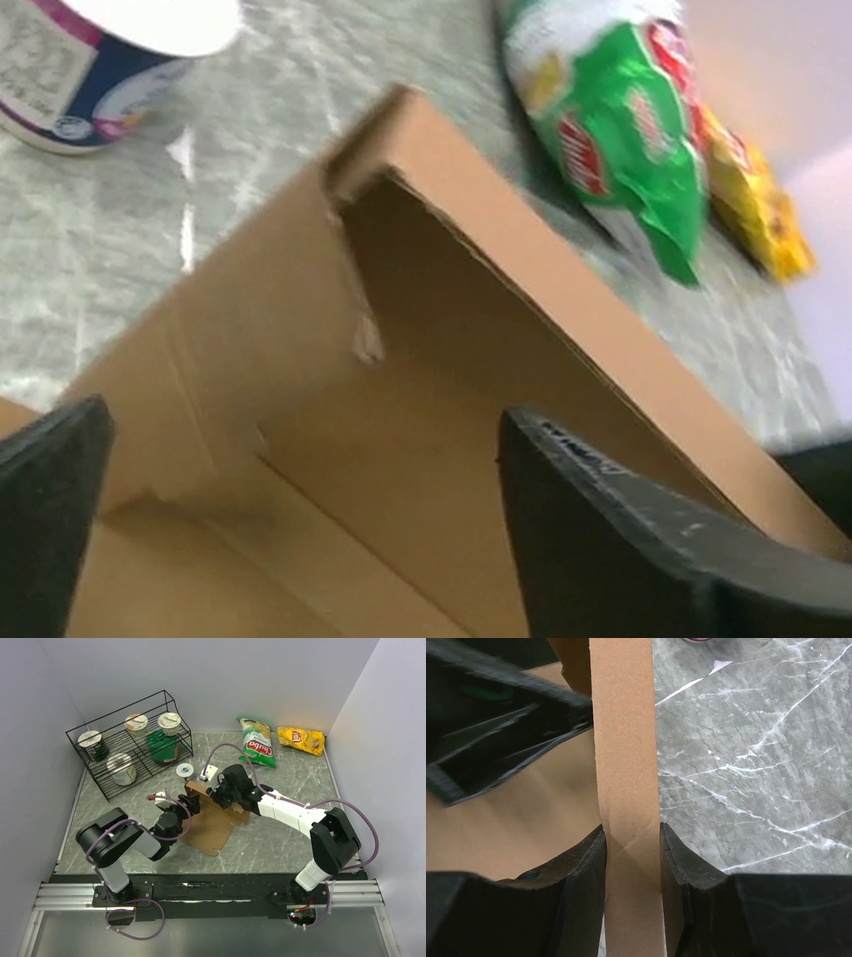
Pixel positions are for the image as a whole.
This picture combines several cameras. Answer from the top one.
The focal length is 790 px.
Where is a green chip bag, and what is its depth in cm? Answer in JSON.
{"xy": [606, 64], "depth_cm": 40.4}
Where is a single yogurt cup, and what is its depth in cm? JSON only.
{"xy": [90, 12], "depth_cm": 20.1}
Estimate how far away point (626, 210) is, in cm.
45.5
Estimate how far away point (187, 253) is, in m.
0.272
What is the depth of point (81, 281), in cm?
24.0
